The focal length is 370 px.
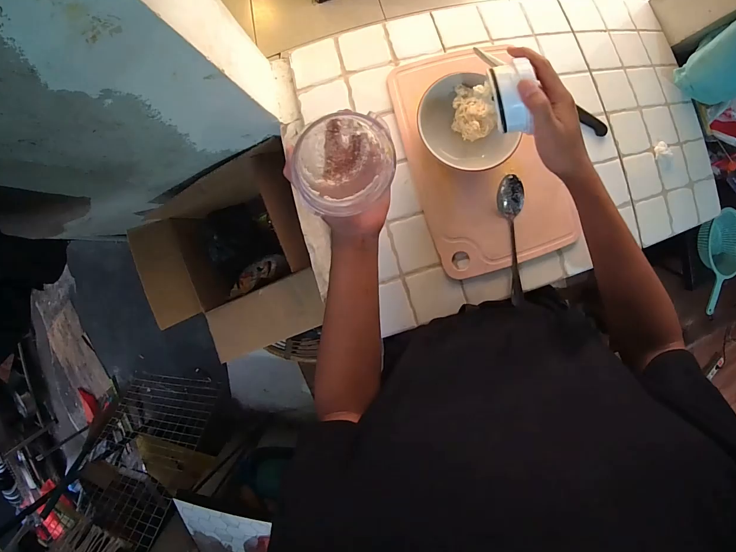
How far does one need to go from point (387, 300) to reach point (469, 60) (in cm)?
39.9

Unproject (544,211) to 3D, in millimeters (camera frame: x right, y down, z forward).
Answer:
(265, -97, 499)

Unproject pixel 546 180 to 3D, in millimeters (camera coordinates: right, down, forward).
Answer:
(267, -144, 490)

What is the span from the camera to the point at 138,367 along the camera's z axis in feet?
5.411

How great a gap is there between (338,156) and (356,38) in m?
0.271

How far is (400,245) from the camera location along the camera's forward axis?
1.773 ft

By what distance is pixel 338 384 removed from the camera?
401mm

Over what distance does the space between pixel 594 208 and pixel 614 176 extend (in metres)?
0.258

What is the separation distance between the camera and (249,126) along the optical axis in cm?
55.1

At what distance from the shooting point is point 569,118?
12.01 inches

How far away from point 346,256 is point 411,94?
28.1 centimetres

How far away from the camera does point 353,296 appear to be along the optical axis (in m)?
0.415

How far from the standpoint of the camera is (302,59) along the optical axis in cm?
52.5

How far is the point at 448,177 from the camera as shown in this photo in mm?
516

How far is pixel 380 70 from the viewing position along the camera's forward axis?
51.1 cm

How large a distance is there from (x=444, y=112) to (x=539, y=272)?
29.2cm

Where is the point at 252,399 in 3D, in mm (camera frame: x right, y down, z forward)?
(-567, 582, 1608)
